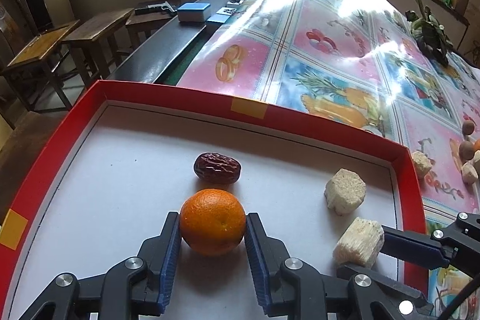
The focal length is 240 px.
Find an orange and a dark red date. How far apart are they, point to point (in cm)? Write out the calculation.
Orange: pixel (213, 221), depth: about 10.4 cm
Dark red date: pixel (217, 168), depth: about 13.8 cm
Offset in the image plane: about 2.4 cm
Depth offset = 13.8 - 10.4 = 3.4 cm
Distance = sqrt(offset in the image plane^2 + depth offset^2) = sqrt(2.4^2 + 3.4^2) = 4.2 cm
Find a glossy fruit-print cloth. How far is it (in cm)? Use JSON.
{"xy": [322, 68], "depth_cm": 23.1}
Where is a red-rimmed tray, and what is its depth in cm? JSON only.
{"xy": [54, 144], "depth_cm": 14.1}
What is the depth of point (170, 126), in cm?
17.5
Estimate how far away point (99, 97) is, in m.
0.176
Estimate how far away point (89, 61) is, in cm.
122.4
